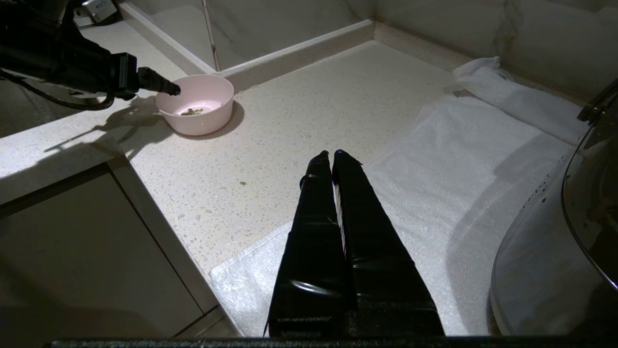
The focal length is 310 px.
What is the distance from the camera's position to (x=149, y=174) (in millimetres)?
424

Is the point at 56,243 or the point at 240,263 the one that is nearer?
the point at 240,263

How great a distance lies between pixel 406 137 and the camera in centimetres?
46.8

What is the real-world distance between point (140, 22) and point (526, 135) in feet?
2.607

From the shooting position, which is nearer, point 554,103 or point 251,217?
point 251,217

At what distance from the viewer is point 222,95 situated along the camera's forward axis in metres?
0.530

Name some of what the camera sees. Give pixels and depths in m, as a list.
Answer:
- white folded towel (434, 169): 0.420 m

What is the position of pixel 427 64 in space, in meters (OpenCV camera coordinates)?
(0.243, -0.233, 0.640)

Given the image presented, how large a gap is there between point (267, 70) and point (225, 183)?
0.887 feet

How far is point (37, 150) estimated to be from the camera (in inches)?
17.97

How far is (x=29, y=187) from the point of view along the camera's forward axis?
0.444 metres

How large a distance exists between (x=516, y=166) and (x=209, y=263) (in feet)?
1.351

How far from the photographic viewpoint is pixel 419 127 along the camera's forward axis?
479 millimetres

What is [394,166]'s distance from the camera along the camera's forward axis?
42.6cm

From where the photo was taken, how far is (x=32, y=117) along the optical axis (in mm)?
524

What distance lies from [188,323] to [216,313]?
0.109 m

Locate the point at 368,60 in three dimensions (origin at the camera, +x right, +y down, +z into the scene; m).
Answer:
(0.123, -0.246, 0.655)

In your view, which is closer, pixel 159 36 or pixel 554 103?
pixel 554 103
